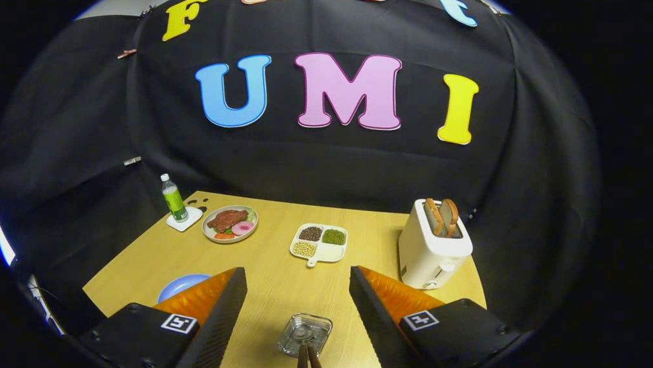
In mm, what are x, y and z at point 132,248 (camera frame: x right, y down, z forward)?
(-693, 265, 481)

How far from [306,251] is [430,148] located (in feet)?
1.938

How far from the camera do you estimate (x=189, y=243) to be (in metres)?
0.570

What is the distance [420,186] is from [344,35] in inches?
27.51

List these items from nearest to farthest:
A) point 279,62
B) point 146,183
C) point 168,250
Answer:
point 168,250 → point 279,62 → point 146,183

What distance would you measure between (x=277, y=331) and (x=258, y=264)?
23.7 centimetres

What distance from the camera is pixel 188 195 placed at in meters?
0.973

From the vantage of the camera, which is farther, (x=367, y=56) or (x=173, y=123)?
(x=173, y=123)

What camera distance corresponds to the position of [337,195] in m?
0.854

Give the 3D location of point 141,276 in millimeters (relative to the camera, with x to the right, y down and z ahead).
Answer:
(-541, 318, 384)

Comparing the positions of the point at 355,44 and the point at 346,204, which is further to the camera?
the point at 346,204

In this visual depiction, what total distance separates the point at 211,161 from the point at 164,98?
474mm

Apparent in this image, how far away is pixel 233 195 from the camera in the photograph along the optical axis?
0.936 m

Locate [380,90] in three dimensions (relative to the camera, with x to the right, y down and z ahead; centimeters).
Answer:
(18.9, -35.8, 63.0)

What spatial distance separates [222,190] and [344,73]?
0.810 meters

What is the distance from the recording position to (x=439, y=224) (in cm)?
38.0

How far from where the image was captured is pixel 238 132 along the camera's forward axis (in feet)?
2.548

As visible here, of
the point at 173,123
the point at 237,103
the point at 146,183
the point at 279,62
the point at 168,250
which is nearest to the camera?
the point at 168,250

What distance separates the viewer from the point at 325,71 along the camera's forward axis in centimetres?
62.2

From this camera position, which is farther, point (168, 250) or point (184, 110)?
point (184, 110)

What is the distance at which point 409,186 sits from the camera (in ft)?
2.585

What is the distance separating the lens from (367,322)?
94 millimetres

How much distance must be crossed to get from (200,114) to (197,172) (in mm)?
345
